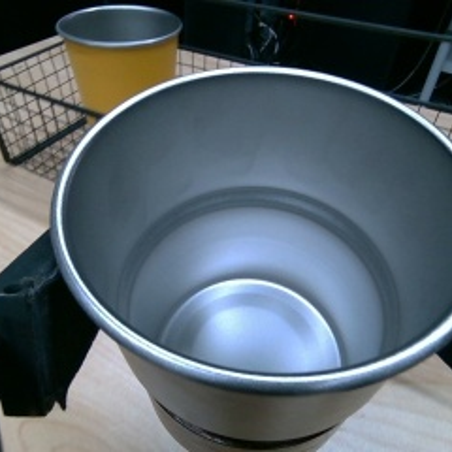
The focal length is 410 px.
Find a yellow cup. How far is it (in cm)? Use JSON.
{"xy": [121, 32], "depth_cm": 31.8}
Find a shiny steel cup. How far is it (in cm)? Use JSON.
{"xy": [274, 236], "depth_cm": 12.1}
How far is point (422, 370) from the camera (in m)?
0.22
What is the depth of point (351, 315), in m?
0.11
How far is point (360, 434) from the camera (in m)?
0.19
